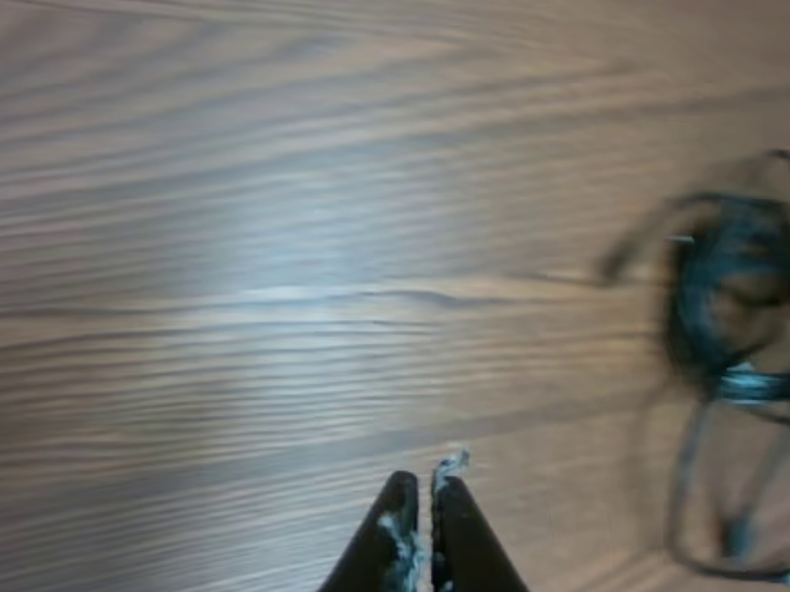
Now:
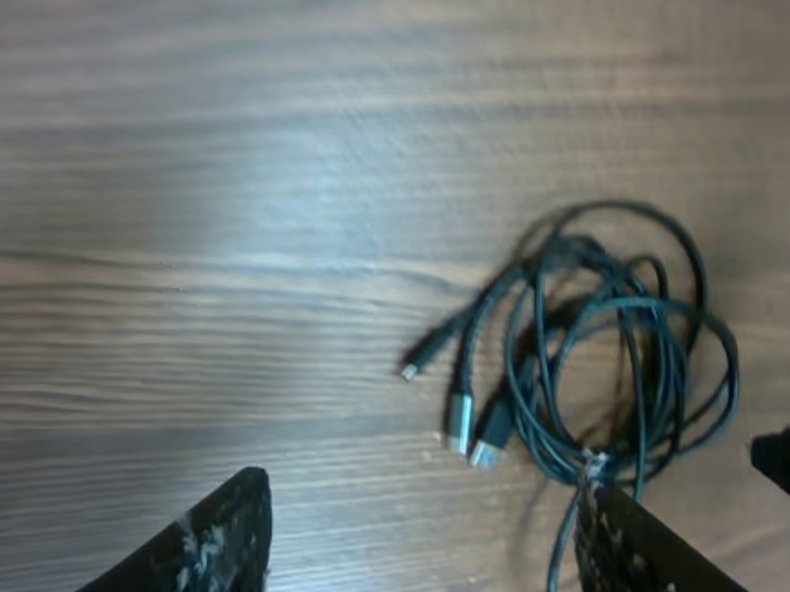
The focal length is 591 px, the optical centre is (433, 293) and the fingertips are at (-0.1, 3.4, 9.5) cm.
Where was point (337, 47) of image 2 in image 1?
[314, 92]
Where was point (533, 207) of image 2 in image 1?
[518, 216]
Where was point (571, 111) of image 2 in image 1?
[540, 125]
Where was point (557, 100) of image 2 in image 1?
[525, 117]
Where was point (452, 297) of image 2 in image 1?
[455, 310]
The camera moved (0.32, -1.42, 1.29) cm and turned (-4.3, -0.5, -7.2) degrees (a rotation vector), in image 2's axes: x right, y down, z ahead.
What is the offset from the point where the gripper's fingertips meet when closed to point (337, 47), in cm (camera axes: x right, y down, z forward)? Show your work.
Match in image 1: (314, 92)
Lens distortion: small
With the camera's turn undone = (314, 92) rotated by (4.3, 0.5, 7.2) degrees = (346, 28)
Parallax in y = 28 - 47 = -19 px
Pixels from centre = 28 - 293 = -265 px
Depth = (focal length * move down - pixels from centre * move ahead) / parallax = (591 * (-1.42) - (-265) * 1.29) / (-19) = (-839.22 - (-341.85)) / (-19) = -497.37 / (-19) = 26.2 cm
Right of the camera = (x - centre x) * depth / focal length = (337 - 433) * 26.2 / 591 = -4.3 cm
Down from the camera = (y - centre y) * depth / focal length = (47 - 293) * 26.2 / 591 = -10.9 cm
From the fingertips = (right, down, depth) - fingertips = (-4.3, -10.9, 26.2) - (-0.1, 3.4, 9.5) = (-4.2, -14.3, 16.7) cm
Between the fingers? no
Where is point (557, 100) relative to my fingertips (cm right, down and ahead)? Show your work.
Match in image 1: (525, 117)
Lens distortion: small
With the camera's turn undone = (525, 117) rotated by (4.3, 0.5, 7.2) degrees = (557, 81)
Parallax in y = 81 - 100 = -19 px
Pixels from centre = 81 - 293 = -212 px
Depth = (focal length * move down - pixels from centre * move ahead) / parallax = (591 * (-1.42) - (-212) * 1.29) / (-19) = (-839.22 - (-273.48)) / (-19) = -565.74 / (-19) = 29.8 cm
Right of the camera = (x - centre x) * depth / focal length = (557 - 433) * 29.8 / 591 = 6.3 cm
Down from the camera = (y - centre y) * depth / focal length = (100 - 293) * 29.8 / 591 = -9.7 cm
From the fingertips = (right, down, depth) - fingertips = (6.3, -9.7, 29.8) - (-0.1, 3.4, 9.5) = (6.4, -13.1, 20.3) cm
Between the fingers? no
